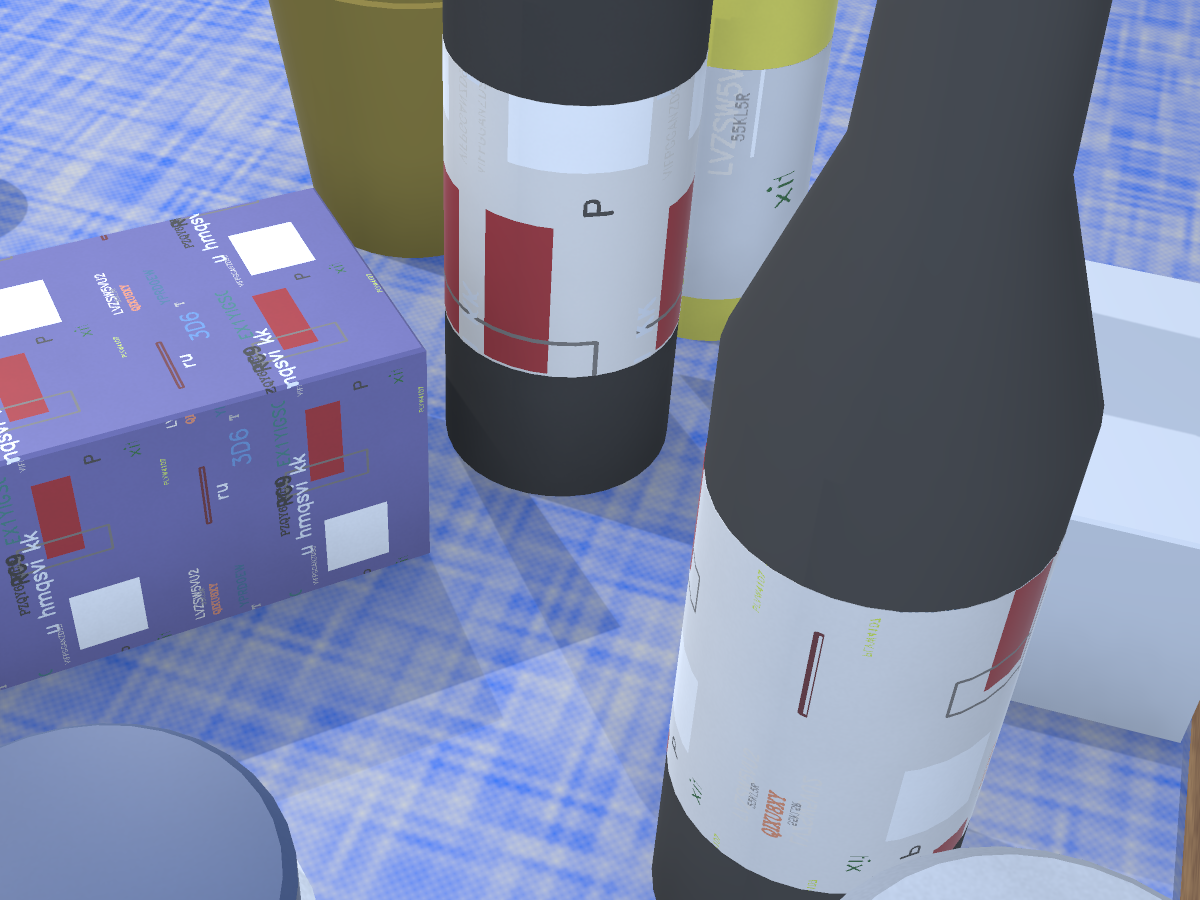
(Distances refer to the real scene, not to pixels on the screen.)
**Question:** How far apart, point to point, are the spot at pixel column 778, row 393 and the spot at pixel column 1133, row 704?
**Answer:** 17.9 centimeters

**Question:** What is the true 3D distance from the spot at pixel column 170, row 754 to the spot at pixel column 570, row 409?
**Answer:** 18.6 centimeters

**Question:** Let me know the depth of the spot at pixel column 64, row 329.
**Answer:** 37.7 centimeters

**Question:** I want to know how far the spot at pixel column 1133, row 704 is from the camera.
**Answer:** 38.7 centimeters

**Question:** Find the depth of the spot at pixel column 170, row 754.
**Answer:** 25.3 centimeters

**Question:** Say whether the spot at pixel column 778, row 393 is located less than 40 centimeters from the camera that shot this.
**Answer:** yes

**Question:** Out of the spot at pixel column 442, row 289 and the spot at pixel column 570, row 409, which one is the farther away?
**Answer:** the spot at pixel column 442, row 289

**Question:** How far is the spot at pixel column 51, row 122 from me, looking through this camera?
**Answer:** 56.0 centimeters

